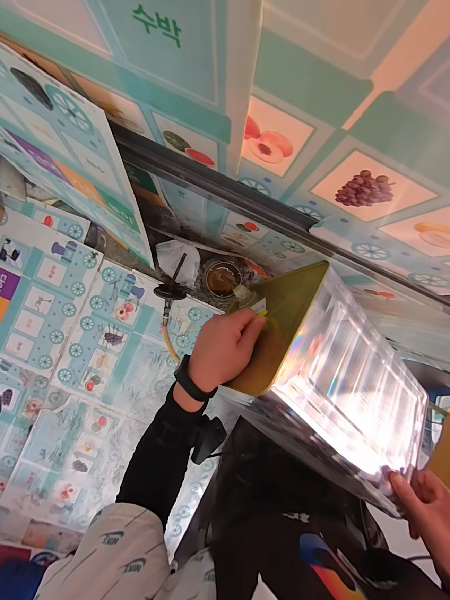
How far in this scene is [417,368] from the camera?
1.566 metres

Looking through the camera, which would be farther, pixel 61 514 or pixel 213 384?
pixel 61 514

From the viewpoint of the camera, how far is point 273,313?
362 millimetres

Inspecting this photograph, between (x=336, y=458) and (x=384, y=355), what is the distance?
187mm

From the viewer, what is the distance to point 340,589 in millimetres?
226

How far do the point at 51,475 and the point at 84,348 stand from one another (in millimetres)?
393

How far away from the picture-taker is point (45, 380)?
2.110ft

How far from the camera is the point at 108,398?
650 millimetres

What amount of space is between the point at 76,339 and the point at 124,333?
0.450ft

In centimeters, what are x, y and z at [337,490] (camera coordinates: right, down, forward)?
(21.7, 36.7, 43.4)

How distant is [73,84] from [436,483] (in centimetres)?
67.5

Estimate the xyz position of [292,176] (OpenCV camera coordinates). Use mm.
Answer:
(57, -104, 190)

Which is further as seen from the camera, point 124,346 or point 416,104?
point 124,346

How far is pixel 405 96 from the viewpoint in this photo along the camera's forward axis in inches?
3.71

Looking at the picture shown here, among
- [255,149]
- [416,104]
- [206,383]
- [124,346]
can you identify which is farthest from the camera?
[124,346]

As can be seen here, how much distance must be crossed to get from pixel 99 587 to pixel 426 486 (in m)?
0.468

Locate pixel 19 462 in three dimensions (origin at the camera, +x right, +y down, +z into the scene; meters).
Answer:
(-0.591, 0.467, 0.648)

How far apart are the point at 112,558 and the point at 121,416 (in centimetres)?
46.8

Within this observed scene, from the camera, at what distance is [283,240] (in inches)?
14.00

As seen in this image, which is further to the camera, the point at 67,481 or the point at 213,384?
the point at 67,481

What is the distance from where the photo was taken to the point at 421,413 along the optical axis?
406 mm

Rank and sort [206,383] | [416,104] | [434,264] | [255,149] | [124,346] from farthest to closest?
[124,346]
[206,383]
[434,264]
[255,149]
[416,104]

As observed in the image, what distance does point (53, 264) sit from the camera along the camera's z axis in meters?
0.617
